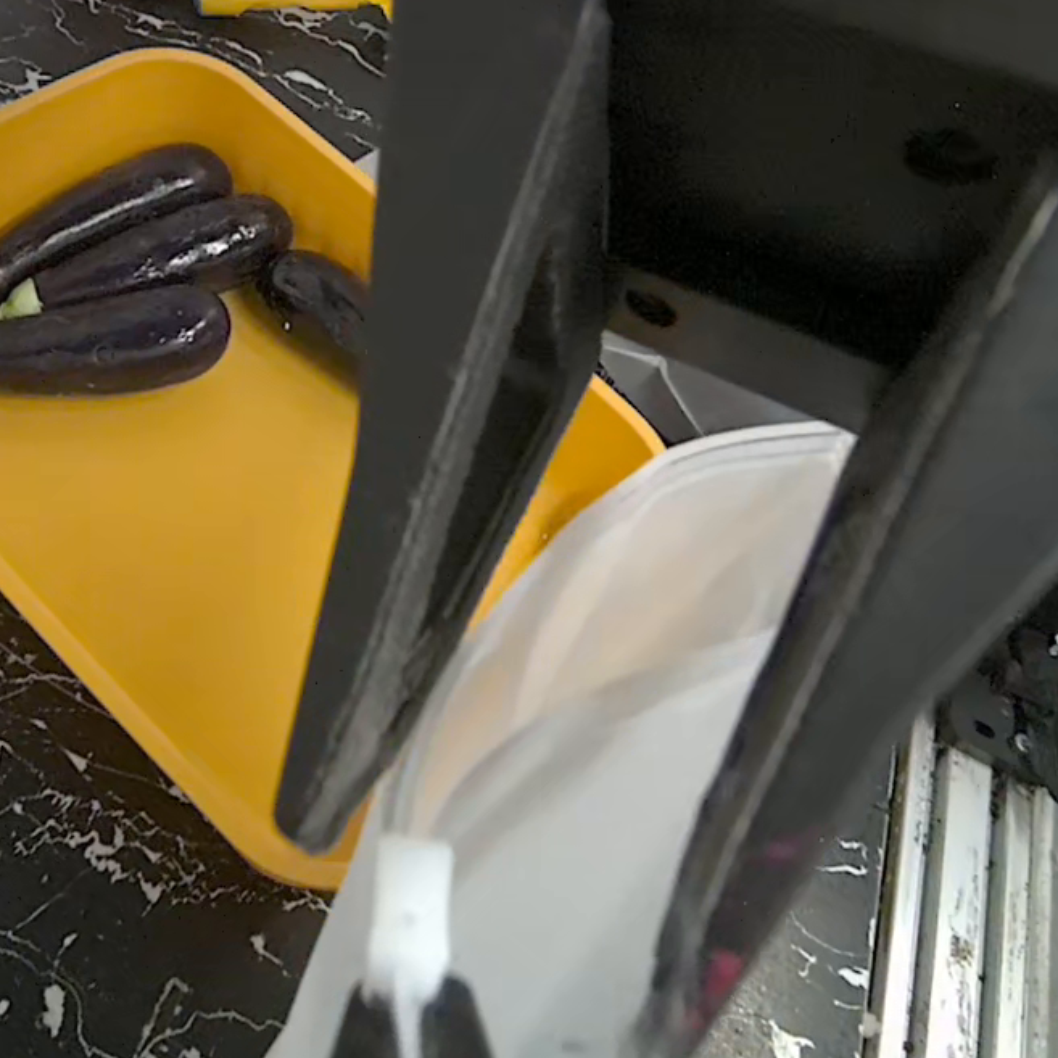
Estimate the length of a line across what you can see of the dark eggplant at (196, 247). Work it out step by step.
Actual span ≈ 12.4 cm
Edges: (32, 277), (290, 231)
Span in pixels = √((290 - 32)² + (277 - 231)²) = 262 px
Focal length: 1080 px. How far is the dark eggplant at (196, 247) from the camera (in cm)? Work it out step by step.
Distance = focal length · actual span / span in pixels = 1080 · 12.4 / 262 = 51.1 cm
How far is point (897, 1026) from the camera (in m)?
0.438
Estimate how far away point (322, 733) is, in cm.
9.8
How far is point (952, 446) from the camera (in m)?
0.088
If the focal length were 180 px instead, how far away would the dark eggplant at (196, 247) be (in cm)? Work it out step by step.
Distance = focal length · actual span / span in pixels = 180 · 12.4 / 262 = 8.5 cm
